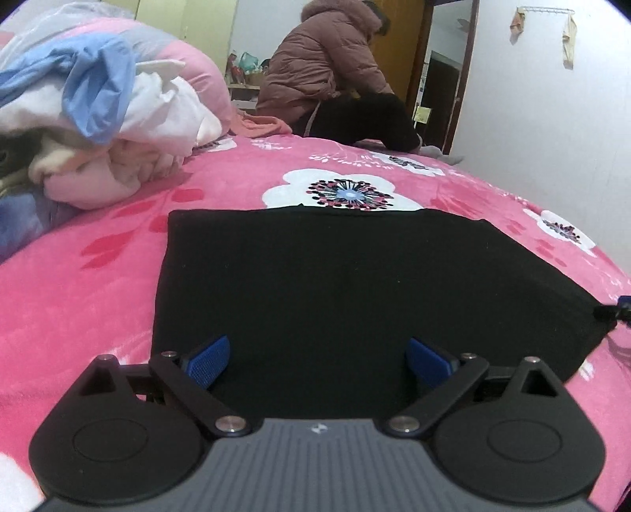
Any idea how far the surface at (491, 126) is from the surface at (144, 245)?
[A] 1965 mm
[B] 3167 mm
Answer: A
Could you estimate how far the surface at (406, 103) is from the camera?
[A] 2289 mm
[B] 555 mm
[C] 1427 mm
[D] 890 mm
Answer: A
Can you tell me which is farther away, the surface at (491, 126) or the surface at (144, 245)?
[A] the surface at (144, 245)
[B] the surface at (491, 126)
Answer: B
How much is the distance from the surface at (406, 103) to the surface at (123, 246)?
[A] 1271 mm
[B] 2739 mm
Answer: B
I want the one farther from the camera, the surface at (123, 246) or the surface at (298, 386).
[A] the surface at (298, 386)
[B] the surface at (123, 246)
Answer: B
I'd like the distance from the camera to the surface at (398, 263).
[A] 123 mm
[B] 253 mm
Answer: B
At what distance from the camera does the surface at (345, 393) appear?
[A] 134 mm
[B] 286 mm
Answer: A
